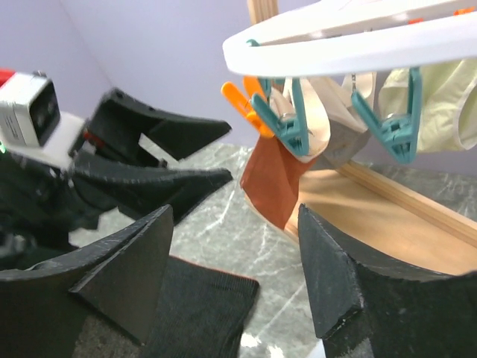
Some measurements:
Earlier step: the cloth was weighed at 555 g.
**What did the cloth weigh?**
The cloth weighed 555 g.

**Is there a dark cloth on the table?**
Yes, a dark cloth is lying on the table.

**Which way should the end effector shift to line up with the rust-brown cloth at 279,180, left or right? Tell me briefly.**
Compared with the jaws, the rust-brown cloth at 279,180 is off to the right.

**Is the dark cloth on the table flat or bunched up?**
The dark cloth is lying mostly flat.

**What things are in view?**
Black gripper fingers, a dark cloth, a rack with teal and orange clips, hanging brown and cream cloths, a grey surface

